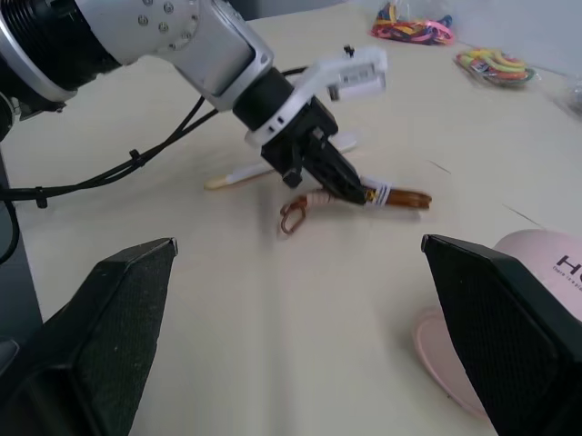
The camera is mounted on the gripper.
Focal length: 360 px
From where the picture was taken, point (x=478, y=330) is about 0.07 meters away.
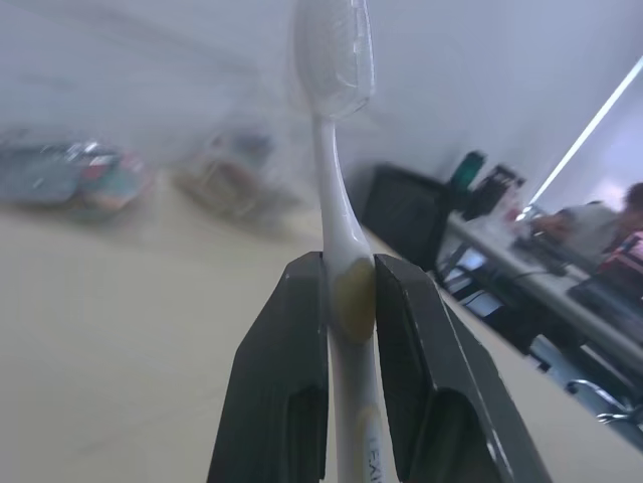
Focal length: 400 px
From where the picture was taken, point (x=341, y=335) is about 0.09 meters away.
